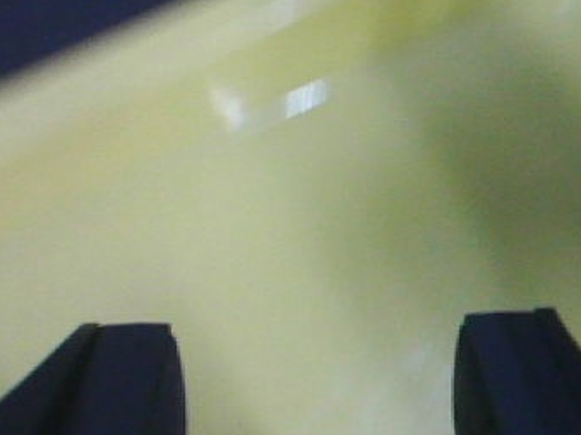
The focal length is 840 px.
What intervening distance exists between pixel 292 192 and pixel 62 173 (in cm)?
6.4

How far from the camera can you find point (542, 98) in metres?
0.261

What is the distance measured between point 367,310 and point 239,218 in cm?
4.5

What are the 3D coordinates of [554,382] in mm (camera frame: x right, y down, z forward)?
(28, 18, 90)

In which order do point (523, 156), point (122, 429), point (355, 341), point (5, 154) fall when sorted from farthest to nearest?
1. point (523, 156)
2. point (355, 341)
3. point (5, 154)
4. point (122, 429)

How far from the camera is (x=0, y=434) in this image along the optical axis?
83 millimetres

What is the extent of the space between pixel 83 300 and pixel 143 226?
2.5 cm

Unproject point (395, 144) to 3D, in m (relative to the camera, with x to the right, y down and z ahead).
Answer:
(0.032, -0.022, 0.253)

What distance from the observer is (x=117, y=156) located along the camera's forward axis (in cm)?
23.4

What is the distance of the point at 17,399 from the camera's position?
9.0 cm

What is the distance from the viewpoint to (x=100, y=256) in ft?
0.769

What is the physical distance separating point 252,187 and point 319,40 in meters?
0.047

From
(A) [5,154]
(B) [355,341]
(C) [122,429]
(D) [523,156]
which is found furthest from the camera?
(D) [523,156]

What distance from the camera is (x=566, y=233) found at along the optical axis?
0.812ft

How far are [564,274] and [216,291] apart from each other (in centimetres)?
10.0

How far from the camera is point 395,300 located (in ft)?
0.782

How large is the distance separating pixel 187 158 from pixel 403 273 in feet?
0.230

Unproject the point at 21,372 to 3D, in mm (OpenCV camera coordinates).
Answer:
(-69, 40, 224)

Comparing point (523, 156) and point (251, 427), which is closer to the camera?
point (251, 427)

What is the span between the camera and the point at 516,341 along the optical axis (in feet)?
0.318

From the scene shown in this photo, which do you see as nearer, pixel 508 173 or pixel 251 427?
pixel 251 427

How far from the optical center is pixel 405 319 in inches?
9.33
